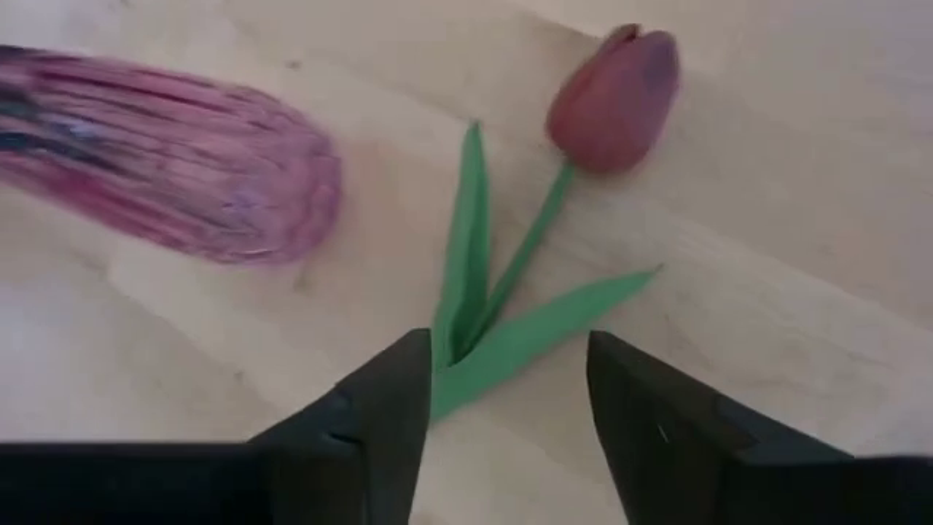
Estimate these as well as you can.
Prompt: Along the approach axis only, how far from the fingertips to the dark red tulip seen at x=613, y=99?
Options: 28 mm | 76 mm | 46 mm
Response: 46 mm

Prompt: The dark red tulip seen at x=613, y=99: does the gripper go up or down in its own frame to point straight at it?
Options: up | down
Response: up

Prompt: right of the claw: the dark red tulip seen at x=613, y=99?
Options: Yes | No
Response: Yes

